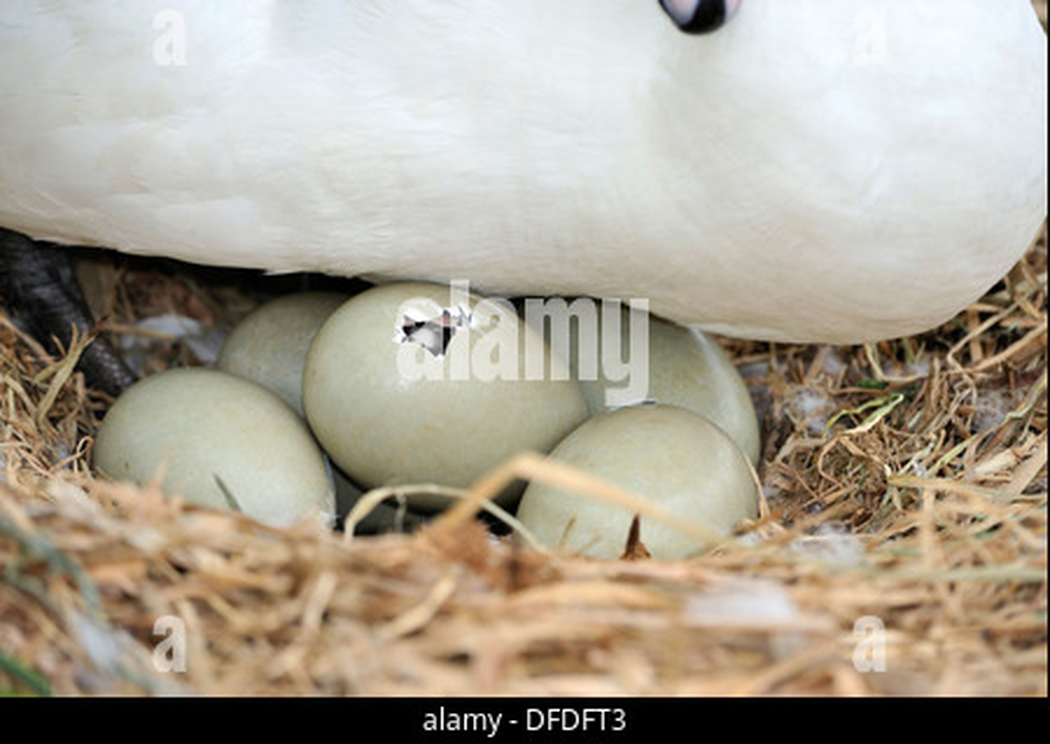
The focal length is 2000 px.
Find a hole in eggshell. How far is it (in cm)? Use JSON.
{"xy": [432, 327], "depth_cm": 73.2}
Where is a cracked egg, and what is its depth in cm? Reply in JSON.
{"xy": [435, 388], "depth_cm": 72.5}
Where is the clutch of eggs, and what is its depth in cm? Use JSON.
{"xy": [439, 413], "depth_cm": 72.6}
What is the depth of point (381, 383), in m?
0.725
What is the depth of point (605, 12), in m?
0.698
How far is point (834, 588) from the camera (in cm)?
61.0
